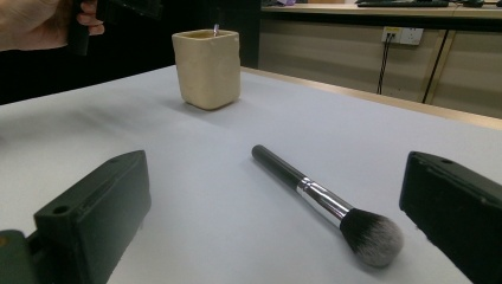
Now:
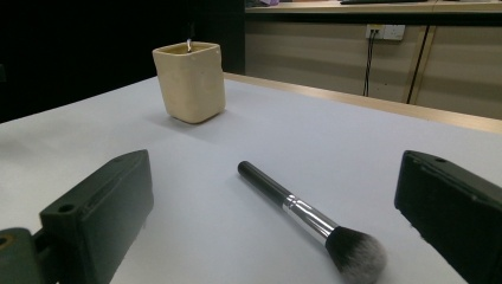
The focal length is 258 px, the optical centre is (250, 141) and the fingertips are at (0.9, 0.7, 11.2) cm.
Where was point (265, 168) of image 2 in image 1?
[279, 153]
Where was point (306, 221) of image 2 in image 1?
[320, 203]
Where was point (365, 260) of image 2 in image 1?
[382, 240]
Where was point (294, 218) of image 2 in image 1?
[308, 200]
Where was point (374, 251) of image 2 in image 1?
[391, 231]
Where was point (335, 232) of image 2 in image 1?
[351, 214]
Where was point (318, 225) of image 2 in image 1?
[334, 207]
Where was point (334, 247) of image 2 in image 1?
[349, 228]
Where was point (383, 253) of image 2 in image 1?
[400, 235]
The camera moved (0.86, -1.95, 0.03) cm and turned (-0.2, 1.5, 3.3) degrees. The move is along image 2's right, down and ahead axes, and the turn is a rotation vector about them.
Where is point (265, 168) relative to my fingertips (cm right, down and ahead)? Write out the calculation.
Match in image 1: (279, 153)
Lens distortion: small
Corrected for the turn = (279, 153) rotated by (0.2, -1.5, -3.3) degrees = (273, 151)
Shift in y = 151 - 168 = -17 px
Pixels from centre = 151 - 141 = 10 px
Depth = (focal length * move down - pixels from centre * move ahead) / shift = (258 * (-1.95) - 10 * 0.03) / (-17) = (-503.1 - 0.3) / (-17) = -503.4 / (-17) = 29.6 cm
Right of the camera = (x - centre x) * depth / focal length = (265 - 250) * 29.6 / 258 = 1.7 cm
Down from the camera = (y - centre y) * depth / focal length = (168 - 141) * 29.6 / 258 = 3.1 cm
From the fingertips = (right, down, depth) - fingertips = (1.7, 3.1, 29.6) - (0.9, 0.7, 11.2) = (0.8, 2.4, 18.4) cm
Between the fingers? no
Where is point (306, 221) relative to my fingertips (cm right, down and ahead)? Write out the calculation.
Match in image 1: (320, 203)
Lens distortion: small
Corrected for the turn = (320, 203) rotated by (0.2, -1.5, -3.3) degrees = (316, 198)
Shift in y = 198 - 221 = -23 px
Pixels from centre = 198 - 141 = 57 px
Depth = (focal length * move down - pixels from centre * move ahead) / shift = (258 * (-1.95) - 57 * 0.03) / (-23) = (-503.1 - 1.71) / (-23) = -504.81 / (-23) = 21.9 cm
Right of the camera = (x - centre x) * depth / focal length = (306 - 250) * 21.9 / 258 = 4.8 cm
Down from the camera = (y - centre y) * depth / focal length = (221 - 141) * 21.9 / 258 = 6.8 cm
From the fingertips = (right, down, depth) - fingertips = (4.8, 6.8, 21.9) - (0.9, 0.7, 11.2) = (3.9, 6.1, 10.7) cm
Between the fingers? no
